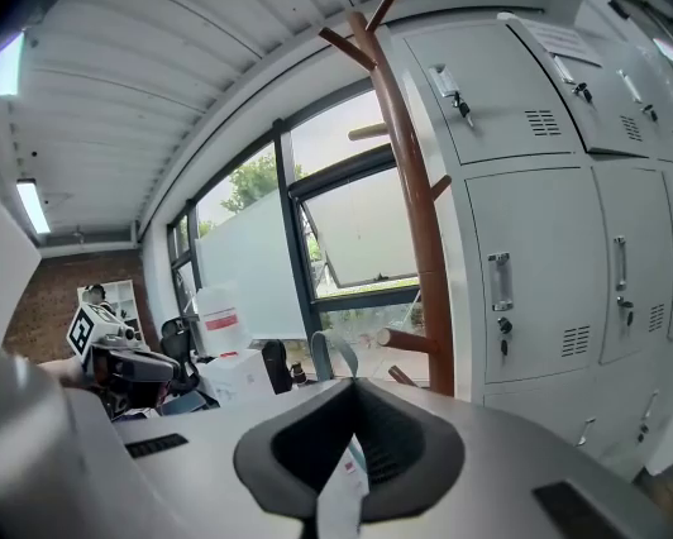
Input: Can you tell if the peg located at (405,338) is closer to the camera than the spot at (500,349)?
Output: Yes.
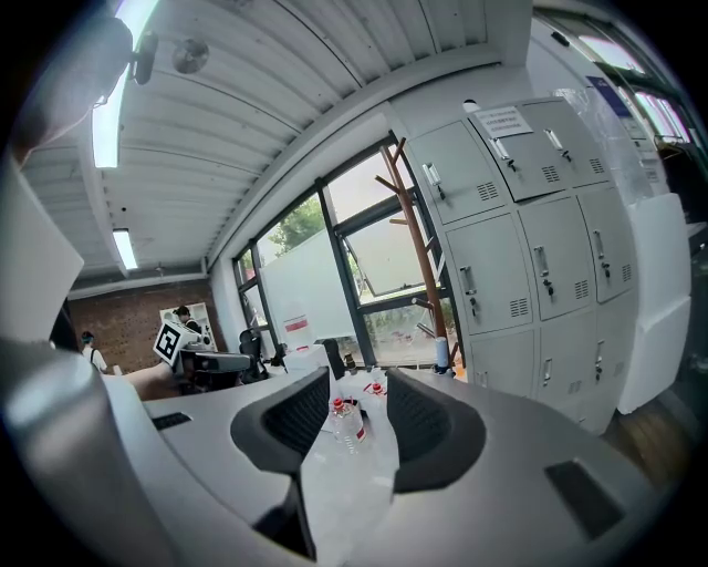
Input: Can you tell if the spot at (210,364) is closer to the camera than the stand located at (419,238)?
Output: Yes.
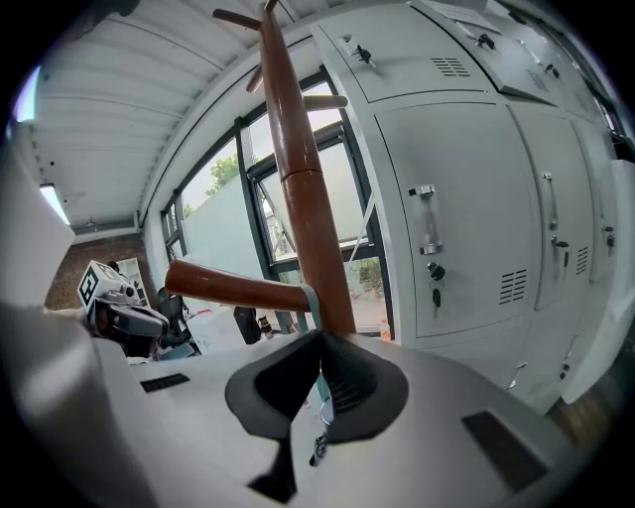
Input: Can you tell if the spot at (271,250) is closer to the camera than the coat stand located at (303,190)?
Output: No.
